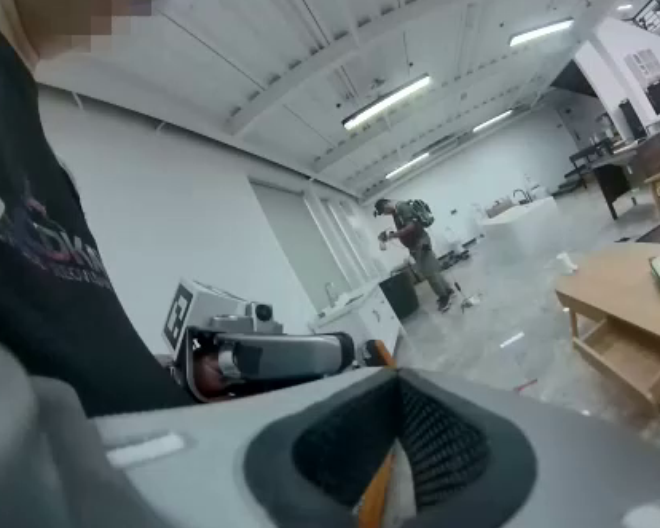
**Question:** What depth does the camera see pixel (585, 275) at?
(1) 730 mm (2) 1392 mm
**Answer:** 1

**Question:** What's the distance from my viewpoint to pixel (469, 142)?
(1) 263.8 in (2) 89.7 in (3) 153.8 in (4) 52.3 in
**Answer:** 3

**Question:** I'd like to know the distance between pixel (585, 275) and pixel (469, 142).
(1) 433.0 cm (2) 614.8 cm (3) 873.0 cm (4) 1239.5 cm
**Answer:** 1

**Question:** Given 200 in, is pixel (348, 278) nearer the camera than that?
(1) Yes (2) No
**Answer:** 1

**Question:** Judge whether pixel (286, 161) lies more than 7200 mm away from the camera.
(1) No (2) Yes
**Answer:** 1

